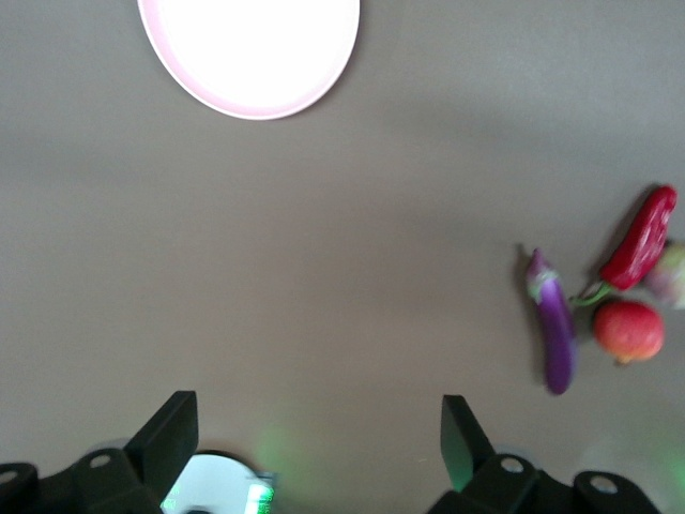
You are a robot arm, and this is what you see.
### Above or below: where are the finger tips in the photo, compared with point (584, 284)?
below

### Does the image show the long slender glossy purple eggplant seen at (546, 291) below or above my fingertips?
above

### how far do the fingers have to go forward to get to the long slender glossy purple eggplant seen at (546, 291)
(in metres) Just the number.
0.349

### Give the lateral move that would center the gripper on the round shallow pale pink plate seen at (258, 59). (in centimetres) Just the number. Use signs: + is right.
-7.7

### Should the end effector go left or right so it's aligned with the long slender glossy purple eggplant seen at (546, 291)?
right

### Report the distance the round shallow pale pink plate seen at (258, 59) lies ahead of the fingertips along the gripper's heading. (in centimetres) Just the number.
26.6

